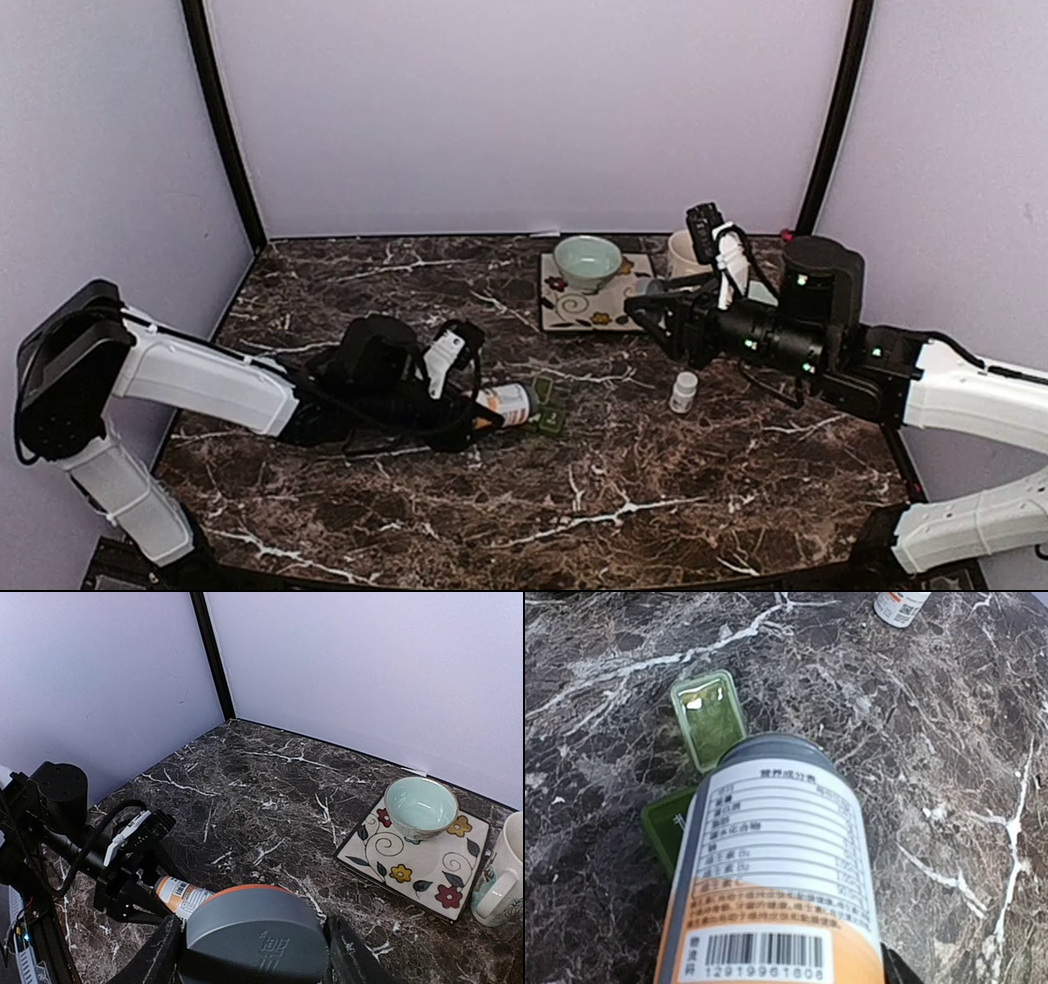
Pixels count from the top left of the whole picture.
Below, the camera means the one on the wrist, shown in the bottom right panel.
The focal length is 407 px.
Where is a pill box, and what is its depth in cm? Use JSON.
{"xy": [708, 715], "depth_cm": 17.2}
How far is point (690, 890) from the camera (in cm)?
8.2
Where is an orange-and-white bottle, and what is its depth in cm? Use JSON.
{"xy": [773, 876], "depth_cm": 7.7}
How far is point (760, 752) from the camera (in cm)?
10.8
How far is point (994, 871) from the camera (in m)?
0.21
